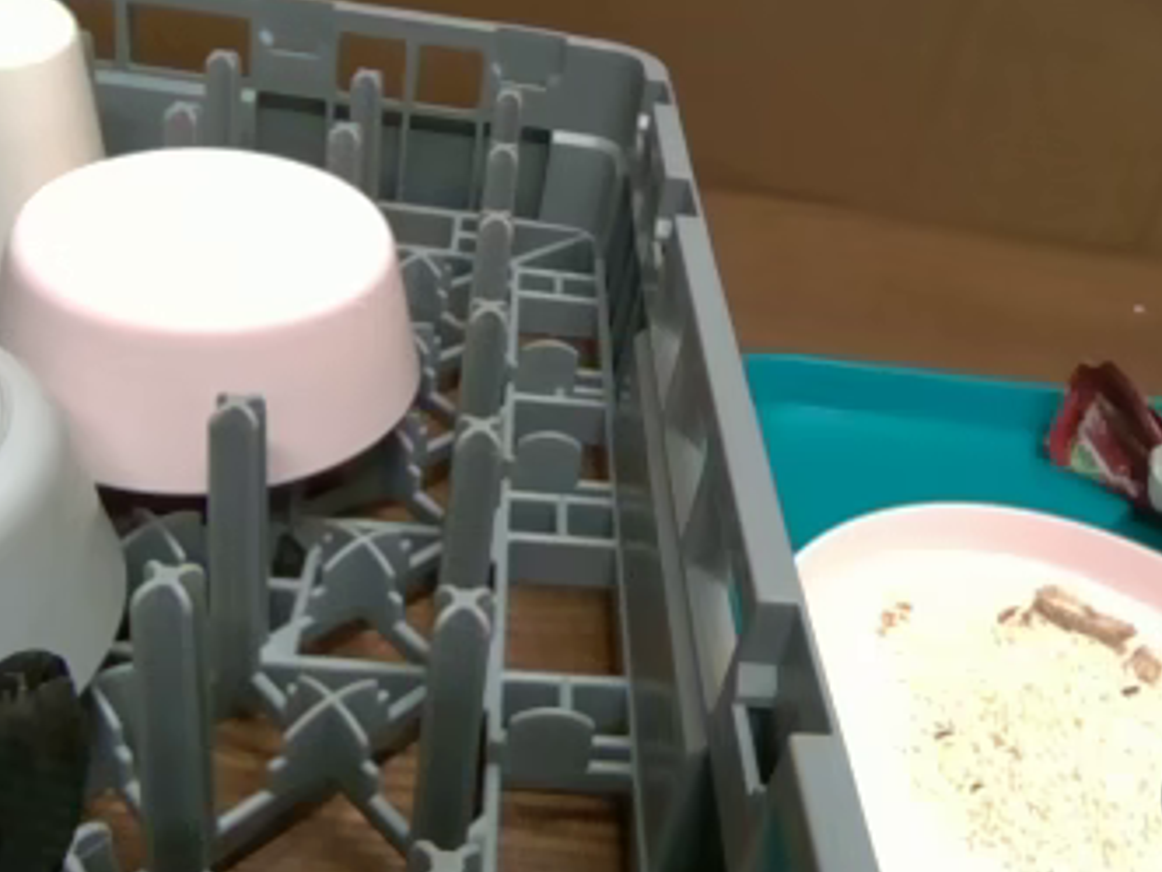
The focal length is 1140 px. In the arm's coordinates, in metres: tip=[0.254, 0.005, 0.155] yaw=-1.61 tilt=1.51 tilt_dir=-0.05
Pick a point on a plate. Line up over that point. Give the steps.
Plate: pixel (929, 544)
Where the gripper would land: below the image
Gap right in the image ≈ 0.120 m
Gap up in the image ≈ 0.204 m
Image right, in the arm's axes = (cos(yaw), sin(yaw)) = (cos(-1.61), sin(-1.61)) = (-0.039, -0.999)
Image up, in the arm's axes = (-sin(yaw), cos(yaw)) = (0.999, -0.039)
Move = gap right × image right + gap up × image up = 0.120 × (-0.039, -0.999) + 0.204 × (0.999, -0.039) = (0.199, -0.128) m
Goal = tip + move = (0.254, 0.005) + (0.199, -0.128) = (0.453, -0.123) m
Distance to move = √(0.199² + (-0.128)²) = 0.237 m
Lined up to begin with (within 0.02 m)? 0.237 ≥ 0.02, so no
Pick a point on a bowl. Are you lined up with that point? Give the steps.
Bowl: pixel (197, 271)
Where the gripper would land: below the image
Gap right in the image ≈ -0.096 m
Gap up in the image ≈ 0.184 m
Image right, in the arm's axes = (cos(yaw), sin(yaw)) = (cos(-1.61), sin(-1.61)) = (-0.039, -0.999)
Image up, in the arm's axes = (-sin(yaw), cos(yaw)) = (0.999, -0.039)
Move = gap right × image right + gap up × image up = -0.096 × (-0.039, -0.999) + 0.184 × (0.999, -0.039) = (0.188, 0.089) m
Goal = tip + move = (0.254, 0.005) + (0.188, 0.089) = (0.442, 0.094) m
Distance to move = √(0.188² + 0.089²) = 0.208 m
Lined up (within 0.02 m)? 0.208 ≥ 0.02, so no
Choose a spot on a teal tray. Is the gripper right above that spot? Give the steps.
Teal tray: pixel (890, 436)
Where the gripper would land: below the image
Gap right in the image ≈ 0.133 m
Gap up in the image ≈ 0.293 m
Image right, in the arm's axes = (cos(yaw), sin(yaw)) = (cos(-1.61), sin(-1.61)) = (-0.039, -0.999)
Image up, in the arm's axes = (-sin(yaw), cos(yaw)) = (0.999, -0.039)
Move = gap right × image right + gap up × image up = 0.133 × (-0.039, -0.999) + 0.293 × (0.999, -0.039) = (0.288, -0.144) m
Goal = tip + move = (0.254, 0.005) + (0.288, -0.144) = (0.542, -0.139) m
Distance to move = √(0.288² + (-0.144)²) = 0.322 m
Lined up (within 0.02 m)? 0.322 ≥ 0.02, so no
